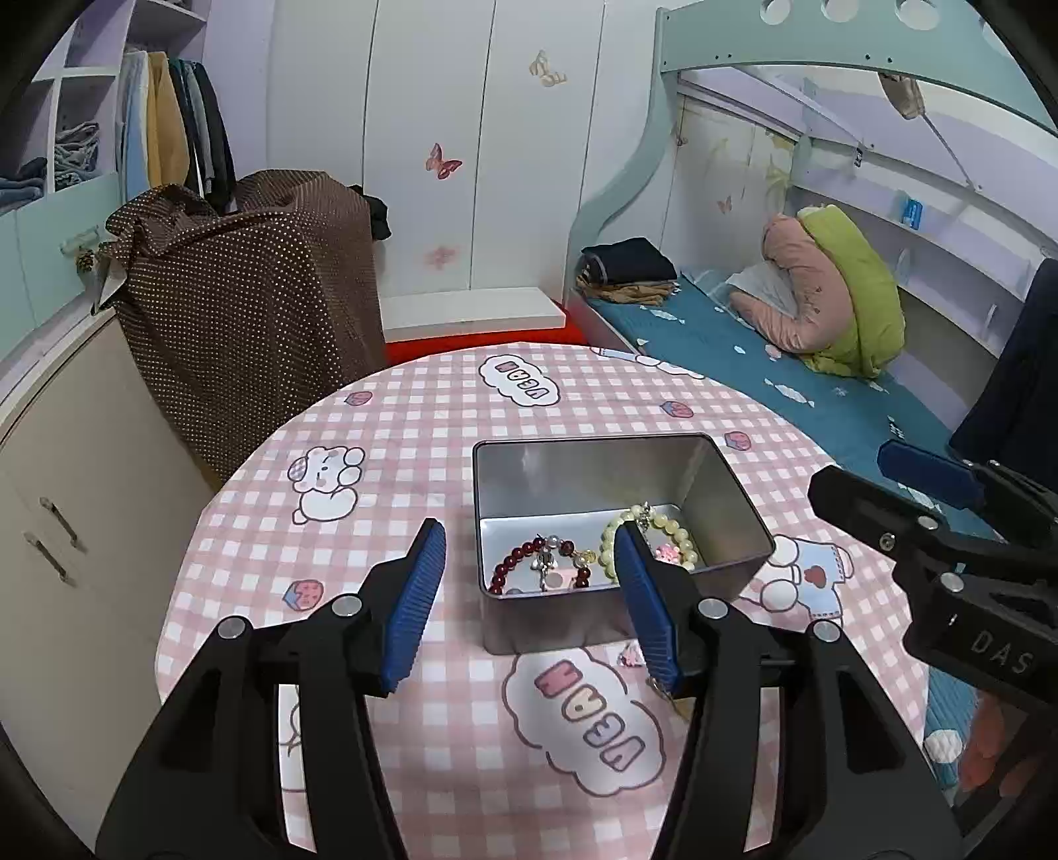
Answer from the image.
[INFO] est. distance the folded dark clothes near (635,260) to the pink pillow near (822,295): 26.5 inches
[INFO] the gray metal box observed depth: 9.8 inches
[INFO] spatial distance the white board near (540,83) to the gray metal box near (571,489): 57.1 inches
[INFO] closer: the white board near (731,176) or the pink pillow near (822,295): The pink pillow
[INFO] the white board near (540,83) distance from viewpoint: 40.6 inches
